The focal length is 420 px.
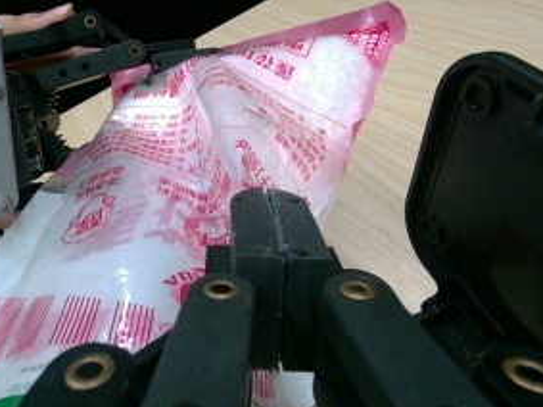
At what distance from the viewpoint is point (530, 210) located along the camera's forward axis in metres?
0.102

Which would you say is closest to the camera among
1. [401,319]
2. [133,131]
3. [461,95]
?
[401,319]

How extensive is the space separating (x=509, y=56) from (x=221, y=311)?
3.28 inches

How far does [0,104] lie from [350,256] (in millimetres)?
202

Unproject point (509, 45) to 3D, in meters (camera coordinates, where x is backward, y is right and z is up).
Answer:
(-0.370, 0.199, 0.134)

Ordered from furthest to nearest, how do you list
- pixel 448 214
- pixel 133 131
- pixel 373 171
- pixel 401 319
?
pixel 373 171
pixel 133 131
pixel 448 214
pixel 401 319

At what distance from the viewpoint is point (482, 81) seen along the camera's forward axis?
104 millimetres

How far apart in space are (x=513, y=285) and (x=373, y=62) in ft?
0.364

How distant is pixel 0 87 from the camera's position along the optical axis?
121 mm

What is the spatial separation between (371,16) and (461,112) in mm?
90

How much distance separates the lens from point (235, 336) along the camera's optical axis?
61 mm

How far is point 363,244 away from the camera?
26.6 cm

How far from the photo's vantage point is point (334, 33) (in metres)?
0.187

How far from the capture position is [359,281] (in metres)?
0.076

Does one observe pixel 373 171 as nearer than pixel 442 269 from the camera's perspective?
No

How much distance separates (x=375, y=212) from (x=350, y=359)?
22.5 cm

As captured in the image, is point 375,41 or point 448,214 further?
point 375,41

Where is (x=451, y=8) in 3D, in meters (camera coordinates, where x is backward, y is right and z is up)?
(-0.430, 0.178, 0.194)

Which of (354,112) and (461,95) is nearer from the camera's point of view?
(461,95)

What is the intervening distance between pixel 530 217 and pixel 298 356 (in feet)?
0.209

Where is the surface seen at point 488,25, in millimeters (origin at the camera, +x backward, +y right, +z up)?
(-395, 195, 161)

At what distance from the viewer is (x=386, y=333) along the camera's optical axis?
0.207 feet

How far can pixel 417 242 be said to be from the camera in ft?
0.484
